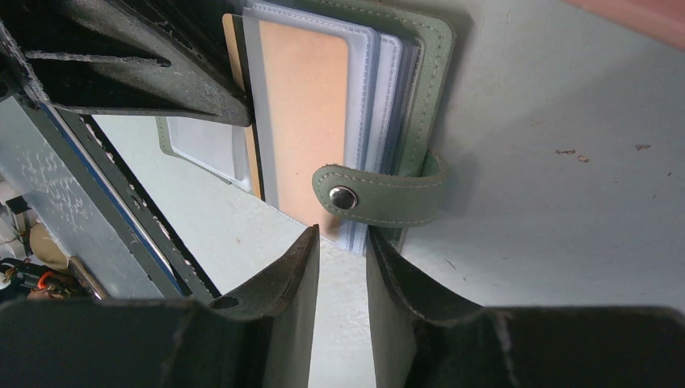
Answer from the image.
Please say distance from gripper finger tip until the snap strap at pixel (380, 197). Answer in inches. 1.6 inches
